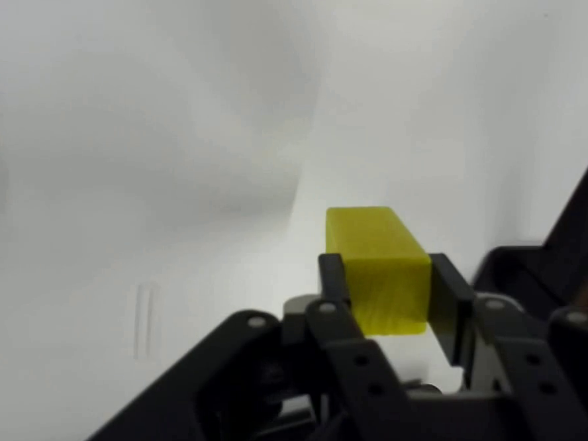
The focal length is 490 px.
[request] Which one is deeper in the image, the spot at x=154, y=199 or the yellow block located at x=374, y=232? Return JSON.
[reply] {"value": "spot at x=154, y=199"}
